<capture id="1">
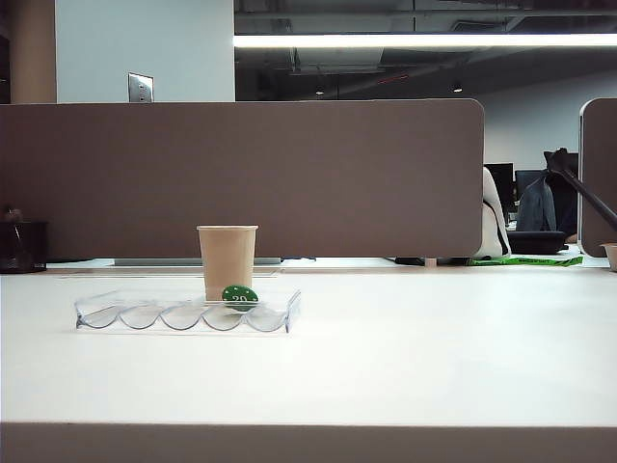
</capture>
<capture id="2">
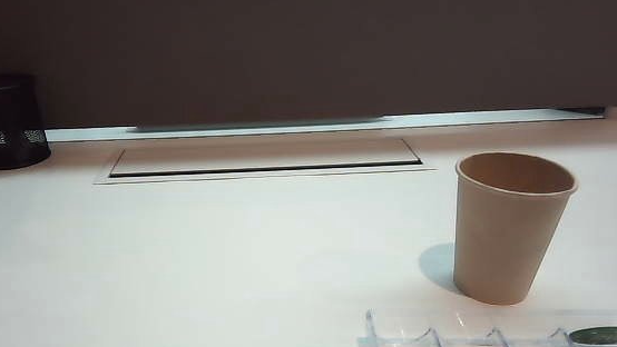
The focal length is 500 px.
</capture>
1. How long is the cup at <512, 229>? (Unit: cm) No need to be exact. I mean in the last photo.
Approximately 11 centimetres.
